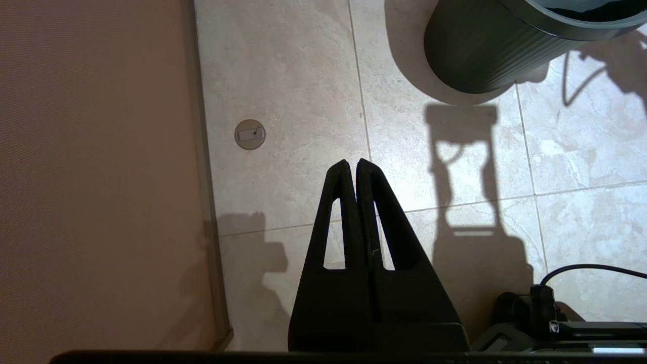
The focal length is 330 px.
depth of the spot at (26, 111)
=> Looks like 24.7 centimetres.
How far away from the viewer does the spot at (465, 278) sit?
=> It's roughly 61.7 centimetres from the lens.
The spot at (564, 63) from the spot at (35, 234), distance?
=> They're about 85.4 centimetres apart.
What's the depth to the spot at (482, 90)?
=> Looks like 62.2 centimetres.
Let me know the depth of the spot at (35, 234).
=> Depth: 24.2 centimetres.
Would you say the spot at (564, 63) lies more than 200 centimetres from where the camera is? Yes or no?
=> no
